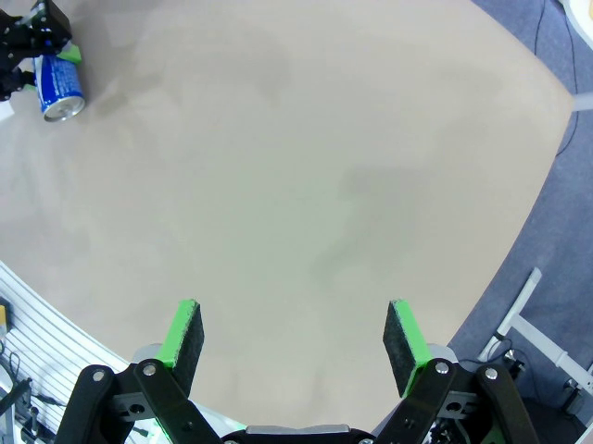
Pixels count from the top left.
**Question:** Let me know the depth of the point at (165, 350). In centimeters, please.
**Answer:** 9.7 cm

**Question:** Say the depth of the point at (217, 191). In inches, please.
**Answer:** 13.5 in

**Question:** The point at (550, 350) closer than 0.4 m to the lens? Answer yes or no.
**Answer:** no

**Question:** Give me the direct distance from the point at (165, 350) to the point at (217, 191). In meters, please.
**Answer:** 0.261 m

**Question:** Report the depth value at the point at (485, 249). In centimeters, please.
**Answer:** 35.8 cm

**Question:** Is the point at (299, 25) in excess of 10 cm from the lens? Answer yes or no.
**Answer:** yes

